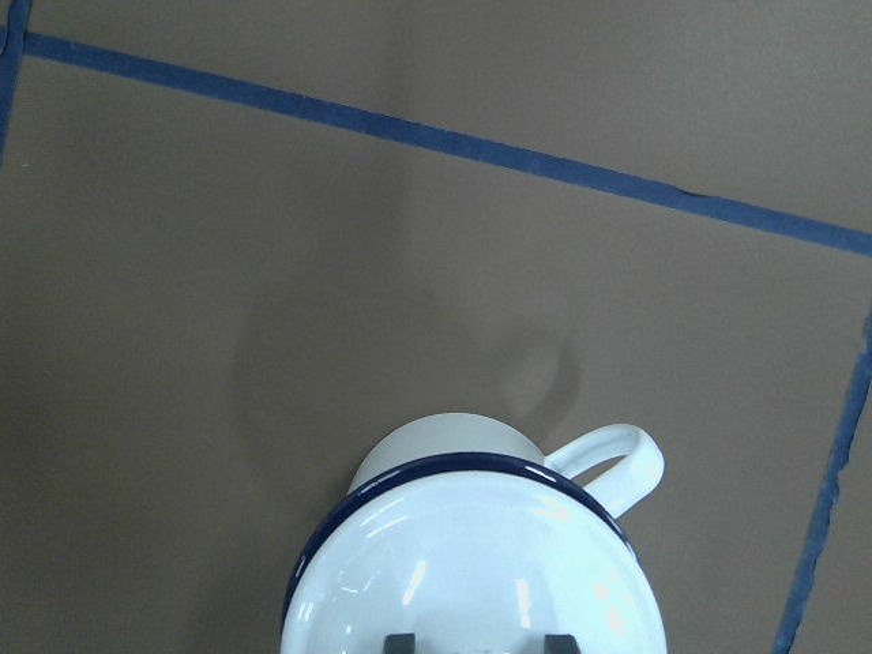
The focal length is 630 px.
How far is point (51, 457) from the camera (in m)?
0.281
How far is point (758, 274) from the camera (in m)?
0.277
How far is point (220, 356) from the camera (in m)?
0.279
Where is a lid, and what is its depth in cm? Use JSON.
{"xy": [476, 571], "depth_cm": 16.0}
